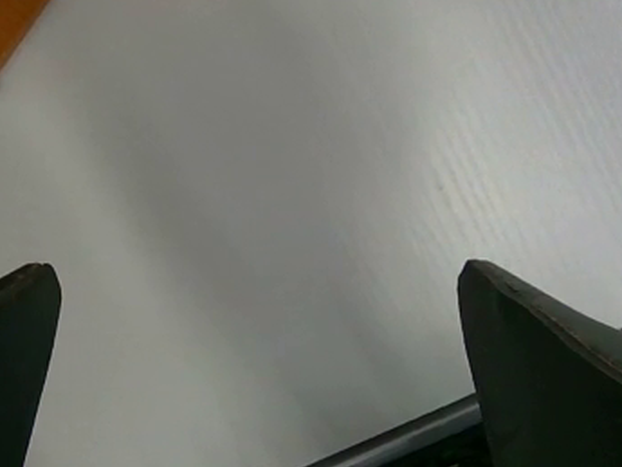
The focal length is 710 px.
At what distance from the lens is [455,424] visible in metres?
0.372

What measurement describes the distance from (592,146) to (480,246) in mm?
68

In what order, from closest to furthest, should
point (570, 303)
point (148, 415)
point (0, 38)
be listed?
point (0, 38) < point (570, 303) < point (148, 415)

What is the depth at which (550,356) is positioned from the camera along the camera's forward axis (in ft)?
0.345

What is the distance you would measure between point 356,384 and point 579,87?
180 millimetres

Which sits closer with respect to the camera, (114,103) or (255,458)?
(114,103)

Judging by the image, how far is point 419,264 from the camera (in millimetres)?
352

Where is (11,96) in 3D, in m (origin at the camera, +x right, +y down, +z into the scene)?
(-0.152, -0.069, 0.342)

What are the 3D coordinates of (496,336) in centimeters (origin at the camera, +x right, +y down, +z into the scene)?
(3.3, 1.8, 12.9)

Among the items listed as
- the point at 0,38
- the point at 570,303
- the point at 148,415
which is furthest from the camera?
the point at 148,415

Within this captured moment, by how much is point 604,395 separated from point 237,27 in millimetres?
274

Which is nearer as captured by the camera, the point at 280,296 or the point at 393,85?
the point at 393,85

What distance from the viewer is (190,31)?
32.9cm

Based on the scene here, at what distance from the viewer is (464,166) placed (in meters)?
0.338

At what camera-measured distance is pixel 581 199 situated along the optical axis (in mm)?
339

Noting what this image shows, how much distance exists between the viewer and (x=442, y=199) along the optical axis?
0.343 m

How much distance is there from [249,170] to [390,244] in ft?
0.255

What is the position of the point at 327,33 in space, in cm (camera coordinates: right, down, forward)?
(0.7, -9.4, 32.6)

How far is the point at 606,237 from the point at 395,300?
10.3 cm

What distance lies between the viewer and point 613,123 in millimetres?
329

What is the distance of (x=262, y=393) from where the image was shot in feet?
1.230

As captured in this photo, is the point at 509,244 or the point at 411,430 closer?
the point at 509,244

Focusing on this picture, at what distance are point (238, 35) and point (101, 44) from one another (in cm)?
6.8
